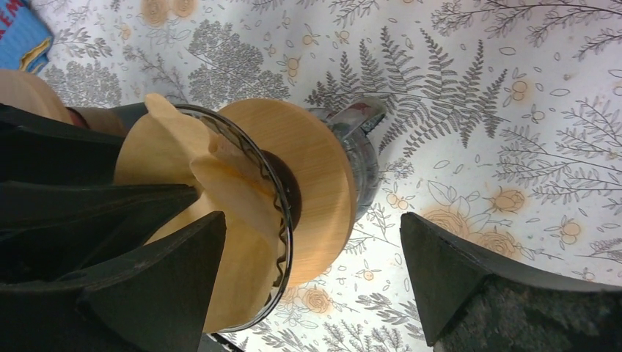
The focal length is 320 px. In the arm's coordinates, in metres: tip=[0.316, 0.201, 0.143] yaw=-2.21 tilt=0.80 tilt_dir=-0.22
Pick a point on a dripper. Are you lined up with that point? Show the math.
Dripper: at (323, 169)
Going straight down, the gripper lands at: (334, 203)
Offset right in the image: about -0.006 m
Offset up in the image: about 0.020 m
Image right, in the arm's axes = (cos(yaw), sin(yaw)) = (cos(-2.21), sin(-2.21)) = (-0.597, -0.803)
Image up, in the arm's axes = (-sin(yaw), cos(yaw)) = (0.803, -0.597)
Move = offset right * image right + offset up * image up = -0.006 * (-0.597, -0.803) + 0.020 * (0.803, -0.597) = (0.020, -0.007) m
Target = tip + move = (0.316, 0.201) + (0.020, -0.007) = (0.336, 0.194) m
Length of the move = sqrt(0.020^2 + (-0.007)^2) = 0.021 m
Lined up (within 0.02 m)? 0.021 >= 0.02, so no
